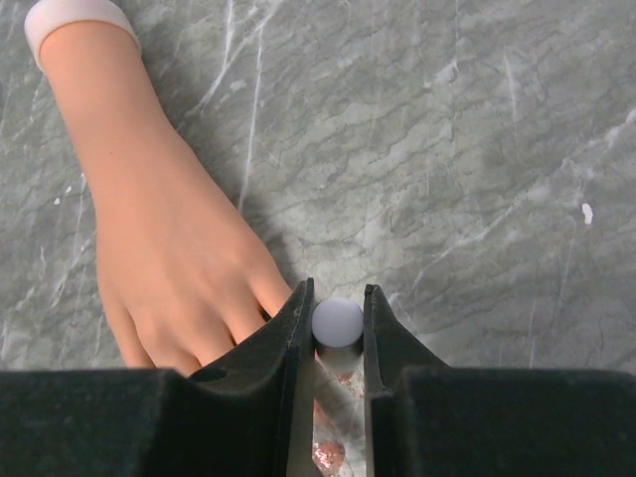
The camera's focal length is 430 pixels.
proximity winner the surface at x=61, y=361 vs the surface at x=451, y=266 - The surface at x=451, y=266
proximity winner the surface at x=188, y=141 vs the surface at x=36, y=99 - The surface at x=188, y=141
proximity winner the surface at x=35, y=112 vs the surface at x=276, y=409 - The surface at x=276, y=409
the surface at x=524, y=172 depth from viewpoint - 0.169 metres
Euclidean the surface at x=524, y=172–the surface at x=451, y=266 - 0.049 metres
range the surface at x=61, y=361 to the surface at x=36, y=99 - 0.161 metres
